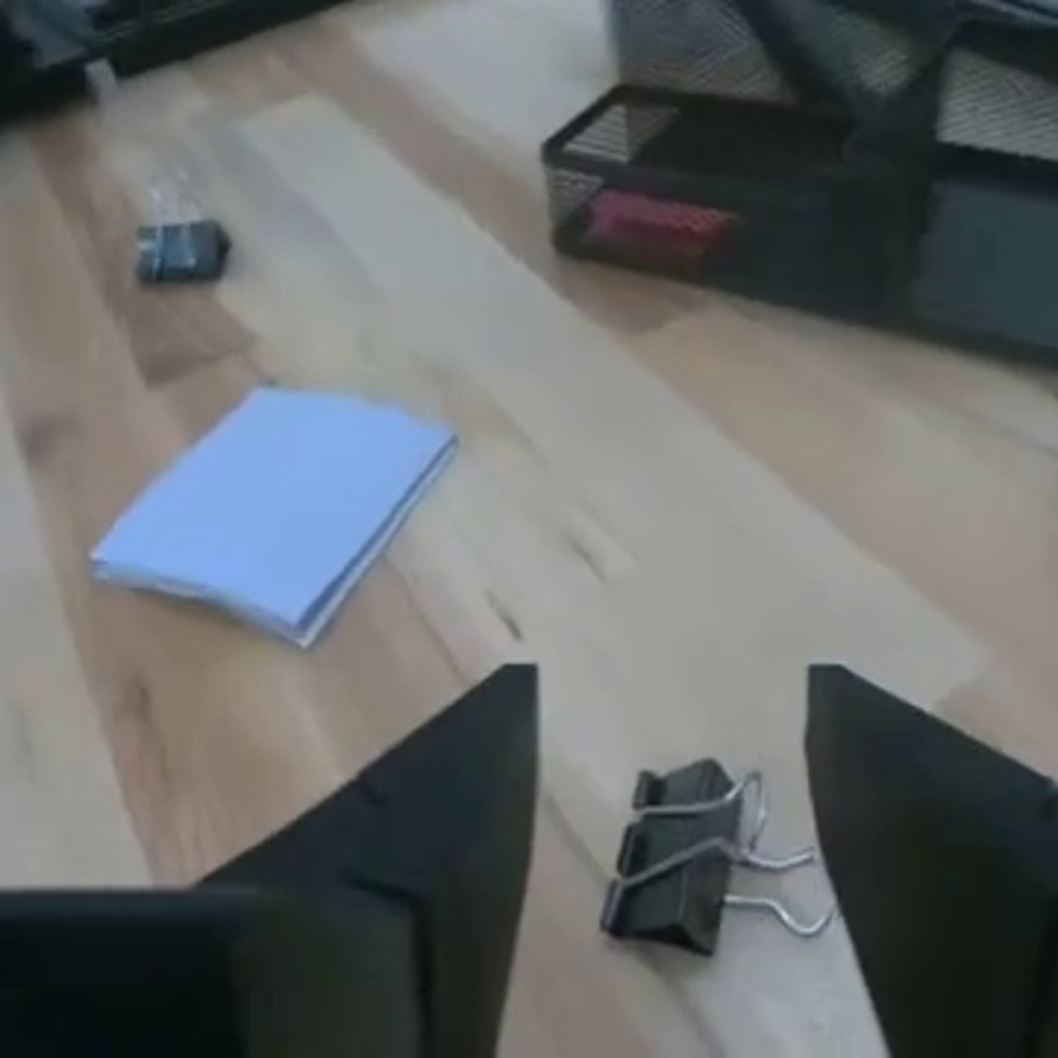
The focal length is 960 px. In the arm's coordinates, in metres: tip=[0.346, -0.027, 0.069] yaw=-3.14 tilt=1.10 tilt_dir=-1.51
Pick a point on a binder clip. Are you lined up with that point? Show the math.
Binder clip: pixel (686, 847)
Where the gripper would land, going straight down: (690, 943)
Error right in the picture: about 0.000 m
Error up in the picture: about 0.016 m
Picture right, in the arm's axes = (cos(yaw), sin(yaw)) = (cos(-3.14), sin(-3.14)) = (-1.000, -0.002)
Picture up, in the arm's axes = (-sin(yaw), cos(yaw)) = (0.002, -1.000)
Move = error right * picture right + error up * picture up = 0.000 * (-1.000, -0.002) + 0.016 * (0.002, -1.000) = (0.000, -0.016) m
New position = tip + move = (0.346, -0.027) + (0.000, -0.016) = (0.346, -0.043) m
Distance to move = sqrt(0.000^2 + (-0.016)^2) = 0.016 m
Lined up (within 0.02 m)? 0.016 < 0.02, so yes
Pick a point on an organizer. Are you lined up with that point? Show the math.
Organizer: pixel (985, 186)
Where the gripper would land, going straight down: (690, 943)
Error right in the picture: about 0.118 m
Error up in the picture: about 0.248 m
Picture right, in the arm's axes = (cos(yaw), sin(yaw)) = (cos(-3.14), sin(-3.14)) = (-1.000, -0.002)
Picture up, in the arm's axes = (-sin(yaw), cos(yaw)) = (0.002, -1.000)
Move = error right * picture right + error up * picture up = 0.118 * (-1.000, -0.002) + 0.248 * (0.002, -1.000) = (-0.118, -0.248) m
New position = tip + move = (0.346, -0.027) + (-0.118, -0.248) = (0.228, -0.275) m
Distance to move = sqrt((-0.118)^2 + (-0.248)^2) = 0.275 m
Lined up (within 0.02 m)? 0.275 >= 0.02, so no
